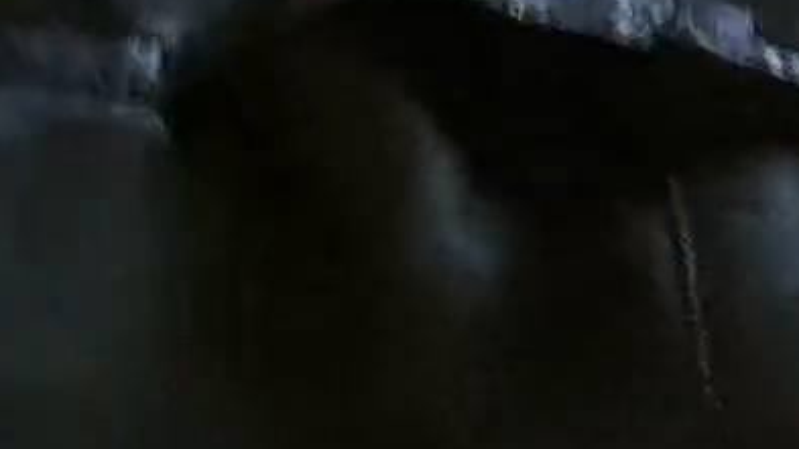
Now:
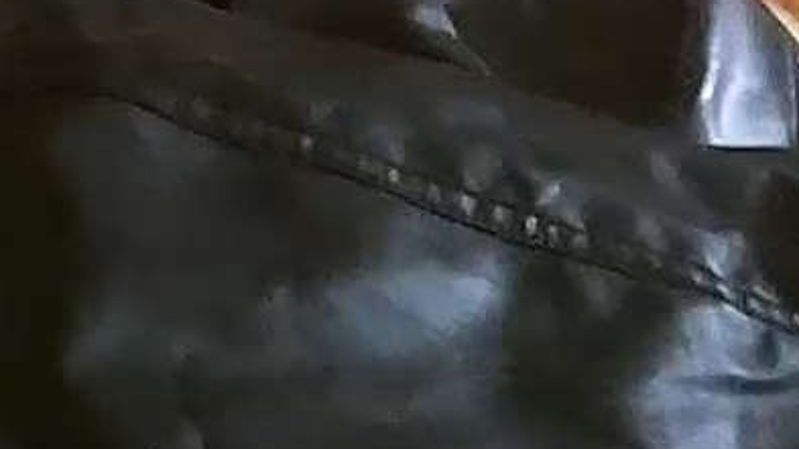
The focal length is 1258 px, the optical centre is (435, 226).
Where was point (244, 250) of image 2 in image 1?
out of view
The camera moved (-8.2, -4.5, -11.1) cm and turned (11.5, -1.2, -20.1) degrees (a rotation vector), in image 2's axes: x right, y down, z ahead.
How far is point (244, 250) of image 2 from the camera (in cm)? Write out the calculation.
In image 1: out of view, so can't triangulate
Depth by eye ≈ 26.9 cm
